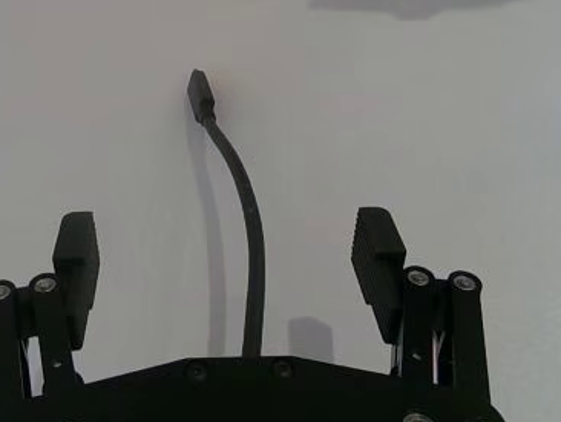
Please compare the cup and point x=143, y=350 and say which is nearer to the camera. Can't see any cup
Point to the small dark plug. x=201, y=92
